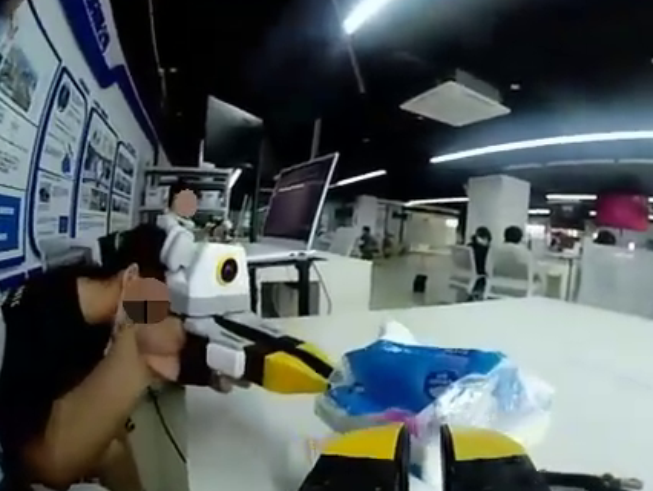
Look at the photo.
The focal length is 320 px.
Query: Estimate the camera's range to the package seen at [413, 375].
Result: 6.2 inches
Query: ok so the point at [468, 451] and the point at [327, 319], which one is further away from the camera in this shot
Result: the point at [327, 319]
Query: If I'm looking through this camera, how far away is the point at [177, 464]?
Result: 44.5 inches
